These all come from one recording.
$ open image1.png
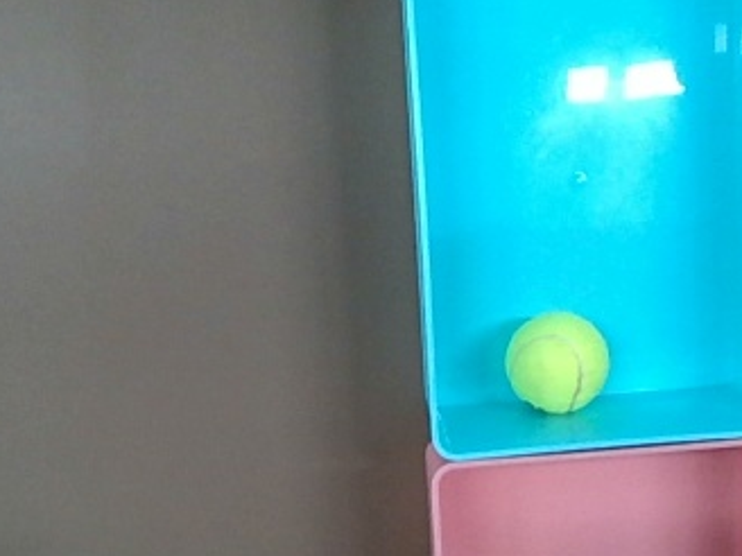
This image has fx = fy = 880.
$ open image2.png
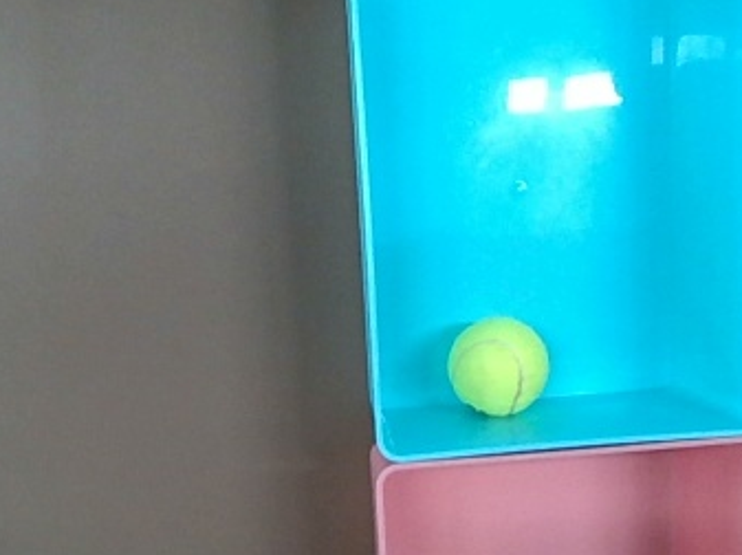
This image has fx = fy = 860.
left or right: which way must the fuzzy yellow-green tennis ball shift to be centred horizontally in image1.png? Left.
